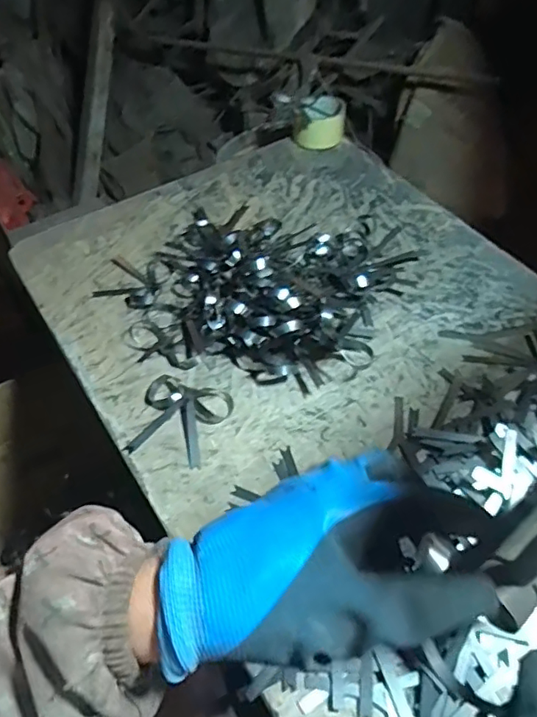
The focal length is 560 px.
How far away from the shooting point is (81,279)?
0.70 meters

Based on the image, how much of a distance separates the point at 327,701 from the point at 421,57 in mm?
1534

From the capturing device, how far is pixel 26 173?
1672 millimetres

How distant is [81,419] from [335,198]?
0.67 metres

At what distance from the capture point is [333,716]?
0.42 meters

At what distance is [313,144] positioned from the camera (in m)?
0.89

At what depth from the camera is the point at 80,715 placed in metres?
0.24

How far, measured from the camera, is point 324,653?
0.763ft

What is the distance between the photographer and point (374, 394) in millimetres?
601

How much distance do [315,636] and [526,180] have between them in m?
1.53

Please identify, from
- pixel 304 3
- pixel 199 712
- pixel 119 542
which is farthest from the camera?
pixel 304 3

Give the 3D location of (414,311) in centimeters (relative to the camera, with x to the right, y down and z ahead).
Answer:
(17.5, -5.7, 67.6)

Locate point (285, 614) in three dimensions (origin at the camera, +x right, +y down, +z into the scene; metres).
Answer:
(0.007, 0.105, 0.233)

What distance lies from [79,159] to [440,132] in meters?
0.97

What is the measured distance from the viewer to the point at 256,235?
66.7 cm

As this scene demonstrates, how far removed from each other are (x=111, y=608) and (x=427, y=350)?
1.586 feet

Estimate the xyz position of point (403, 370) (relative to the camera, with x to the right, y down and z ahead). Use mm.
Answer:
(149, 13, 622)

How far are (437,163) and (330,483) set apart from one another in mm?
1360

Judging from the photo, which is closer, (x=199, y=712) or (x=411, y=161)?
(x=199, y=712)

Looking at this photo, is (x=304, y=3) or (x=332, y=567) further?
(x=304, y=3)

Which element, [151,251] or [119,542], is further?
[151,251]

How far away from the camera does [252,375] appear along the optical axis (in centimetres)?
61.5

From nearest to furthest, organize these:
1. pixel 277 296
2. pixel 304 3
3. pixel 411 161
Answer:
1. pixel 277 296
2. pixel 411 161
3. pixel 304 3
